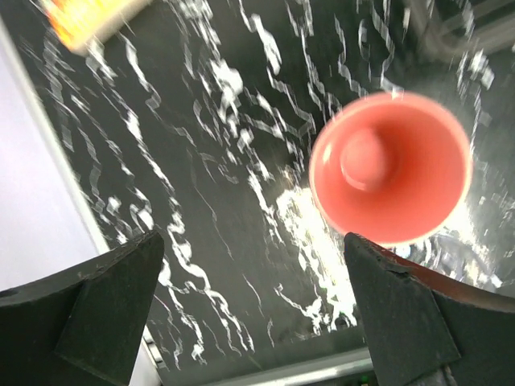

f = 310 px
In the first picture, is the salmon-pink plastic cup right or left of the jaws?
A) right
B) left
A
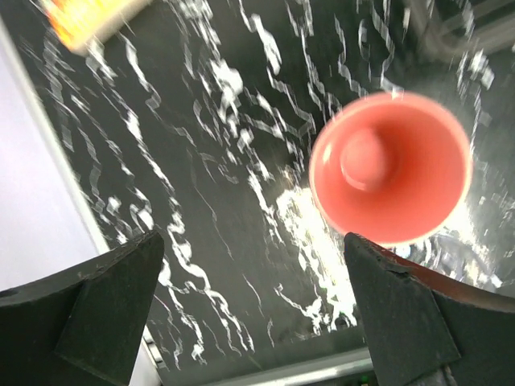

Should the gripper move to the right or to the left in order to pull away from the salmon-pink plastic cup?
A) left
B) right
A
